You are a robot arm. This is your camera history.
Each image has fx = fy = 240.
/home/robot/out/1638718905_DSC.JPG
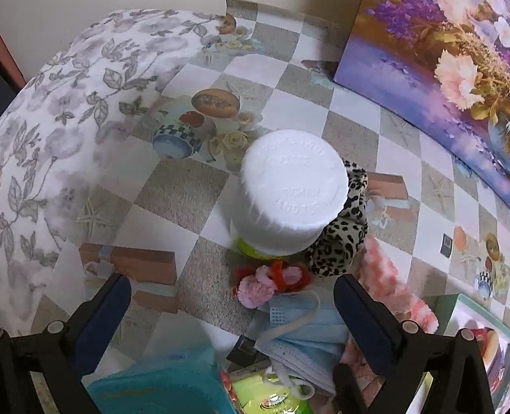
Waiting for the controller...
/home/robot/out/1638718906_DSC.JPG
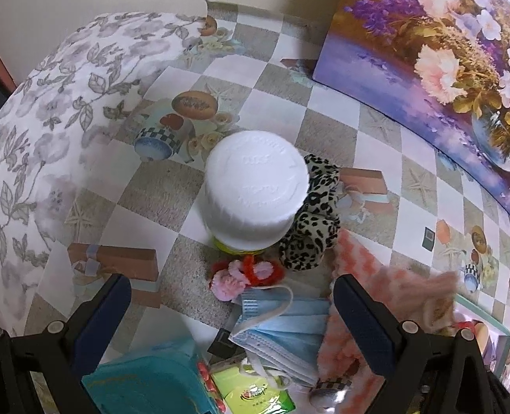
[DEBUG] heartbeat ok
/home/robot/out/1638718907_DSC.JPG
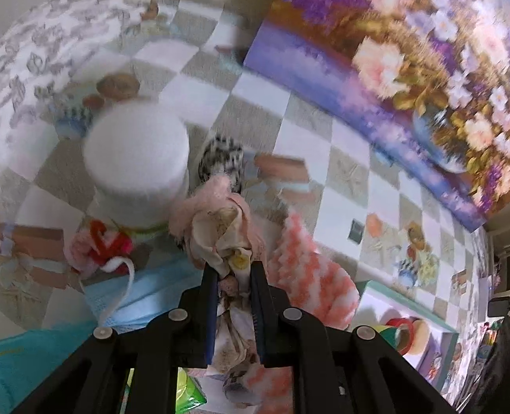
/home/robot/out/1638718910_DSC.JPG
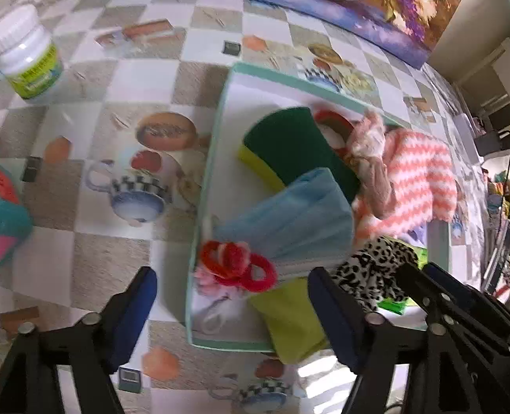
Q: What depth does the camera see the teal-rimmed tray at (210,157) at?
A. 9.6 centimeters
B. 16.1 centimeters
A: B. 16.1 centimeters
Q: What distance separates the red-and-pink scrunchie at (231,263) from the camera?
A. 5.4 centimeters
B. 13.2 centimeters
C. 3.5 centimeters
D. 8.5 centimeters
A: B. 13.2 centimeters
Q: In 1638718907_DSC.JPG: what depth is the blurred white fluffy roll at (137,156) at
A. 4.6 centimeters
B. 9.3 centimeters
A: B. 9.3 centimeters
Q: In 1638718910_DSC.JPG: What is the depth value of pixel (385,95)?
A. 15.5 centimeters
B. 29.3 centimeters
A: B. 29.3 centimeters
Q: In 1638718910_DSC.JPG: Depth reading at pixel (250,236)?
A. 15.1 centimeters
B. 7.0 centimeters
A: A. 15.1 centimeters
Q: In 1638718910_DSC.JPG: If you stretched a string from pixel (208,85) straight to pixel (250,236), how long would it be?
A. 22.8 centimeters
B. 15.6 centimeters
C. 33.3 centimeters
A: B. 15.6 centimeters
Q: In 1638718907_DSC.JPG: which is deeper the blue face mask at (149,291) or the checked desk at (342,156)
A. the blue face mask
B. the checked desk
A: B. the checked desk
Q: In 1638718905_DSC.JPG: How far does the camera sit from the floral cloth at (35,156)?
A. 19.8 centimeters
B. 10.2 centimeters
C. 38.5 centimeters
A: A. 19.8 centimeters
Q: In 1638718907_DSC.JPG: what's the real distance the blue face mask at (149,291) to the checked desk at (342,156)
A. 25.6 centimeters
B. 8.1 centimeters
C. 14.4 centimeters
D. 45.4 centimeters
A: A. 25.6 centimeters
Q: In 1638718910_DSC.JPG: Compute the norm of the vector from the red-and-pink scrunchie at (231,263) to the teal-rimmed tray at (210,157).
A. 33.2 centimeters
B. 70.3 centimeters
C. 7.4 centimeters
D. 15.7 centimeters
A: C. 7.4 centimeters
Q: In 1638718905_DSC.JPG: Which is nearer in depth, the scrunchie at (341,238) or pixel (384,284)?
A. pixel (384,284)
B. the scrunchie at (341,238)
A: B. the scrunchie at (341,238)
